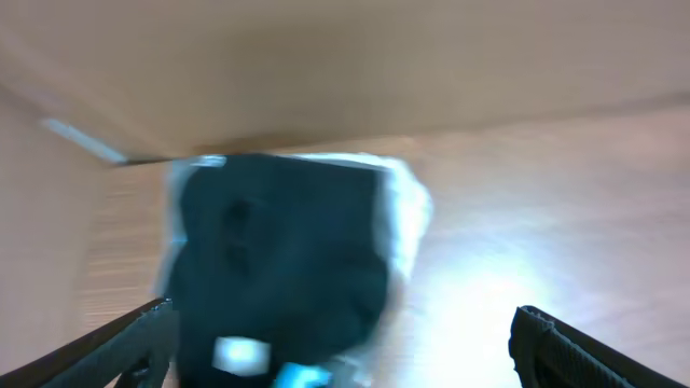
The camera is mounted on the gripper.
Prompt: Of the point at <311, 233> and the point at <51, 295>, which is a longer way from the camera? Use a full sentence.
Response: When the point at <311, 233> and the point at <51, 295> are compared by camera distance, the farther is the point at <51, 295>.

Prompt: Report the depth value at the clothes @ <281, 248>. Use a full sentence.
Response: From the lens, the clothes @ <281, 248> is about 30.9 cm away.

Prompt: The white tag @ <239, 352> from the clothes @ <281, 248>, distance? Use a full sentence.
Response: distance from the white tag @ <239, 352> to the clothes @ <281, 248> is roughly 9.5 cm

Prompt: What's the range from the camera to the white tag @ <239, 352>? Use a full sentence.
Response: The camera is separated from the white tag @ <239, 352> by 29.7 cm.

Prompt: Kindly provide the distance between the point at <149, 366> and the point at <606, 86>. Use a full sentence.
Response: The point at <606, 86> lies at a distance from the point at <149, 366> of about 56.8 cm.

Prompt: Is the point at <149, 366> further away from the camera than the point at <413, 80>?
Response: no

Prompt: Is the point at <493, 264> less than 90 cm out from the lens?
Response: yes

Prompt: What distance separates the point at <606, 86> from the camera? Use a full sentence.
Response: Seen from the camera, the point at <606, 86> lies at a depth of 45.5 cm.

